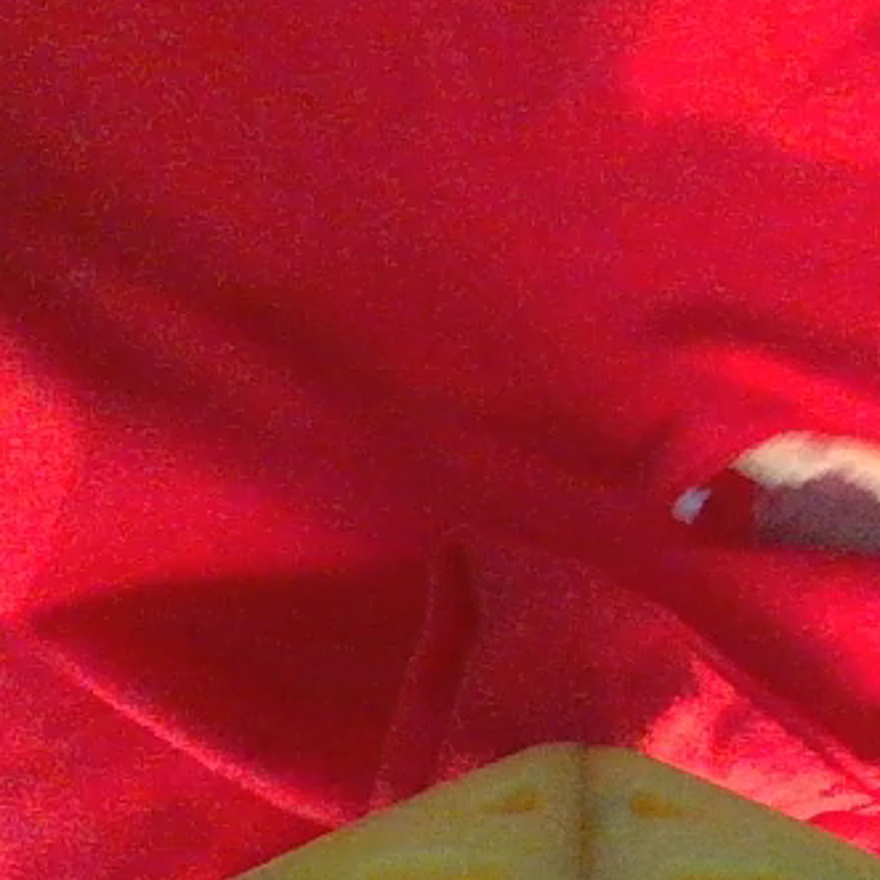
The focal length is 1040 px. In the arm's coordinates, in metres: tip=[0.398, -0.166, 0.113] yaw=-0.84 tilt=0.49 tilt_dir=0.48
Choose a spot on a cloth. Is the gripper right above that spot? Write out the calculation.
Cloth: at (283, 214)
Going straight down, the gripper lands at: (520, 625)
Gap right in the image ≈ -0.040 m
Gap up in the image ≈ 0.071 m
Image right, in the arm's axes = (cos(yaw), sin(yaw)) = (cos(-0.84), sin(-0.84)) = (0.667, -0.745)
Image up, in the arm's axes = (-sin(yaw), cos(yaw)) = (0.745, 0.667)
Move = gap right · image right + gap up · image up = -0.040 · (0.667, -0.745) + 0.071 · (0.745, 0.667) = (0.026, 0.077) m
Target = tip + move = (0.398, -0.166) + (0.026, 0.077) = (0.424, -0.089) m
Length of the move = √(0.026² + 0.077²) = 0.081 m
Lined up (within 0.02 m)? 0.081 ≥ 0.02, so no
